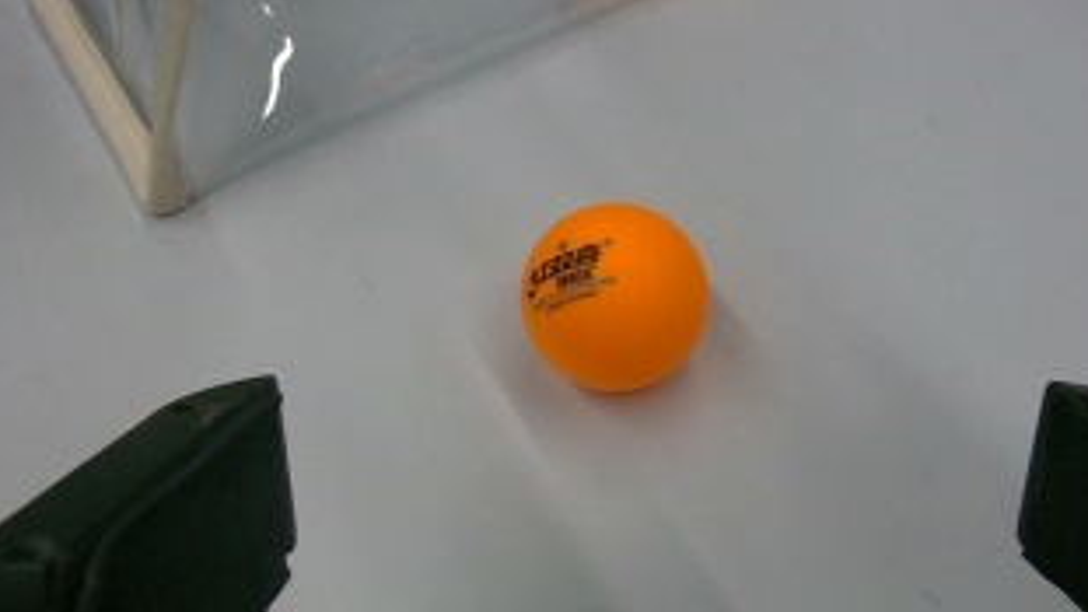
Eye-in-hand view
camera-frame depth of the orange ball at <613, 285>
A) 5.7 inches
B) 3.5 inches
A) 5.7 inches
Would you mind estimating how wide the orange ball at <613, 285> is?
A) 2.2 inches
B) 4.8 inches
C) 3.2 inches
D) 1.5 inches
D) 1.5 inches
